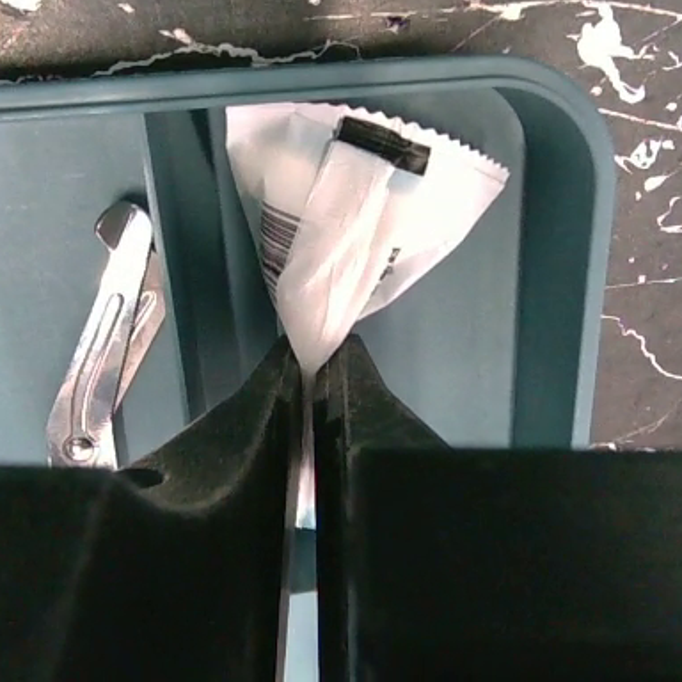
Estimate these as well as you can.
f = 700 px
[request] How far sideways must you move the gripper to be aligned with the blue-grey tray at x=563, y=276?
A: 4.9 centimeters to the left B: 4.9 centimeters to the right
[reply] B: 4.9 centimeters to the right
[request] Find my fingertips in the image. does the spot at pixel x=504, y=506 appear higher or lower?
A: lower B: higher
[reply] A: lower
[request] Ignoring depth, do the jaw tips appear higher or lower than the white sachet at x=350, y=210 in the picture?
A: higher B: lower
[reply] B: lower
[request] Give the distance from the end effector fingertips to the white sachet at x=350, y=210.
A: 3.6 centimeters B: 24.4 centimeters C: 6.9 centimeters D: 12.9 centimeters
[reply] A: 3.6 centimeters
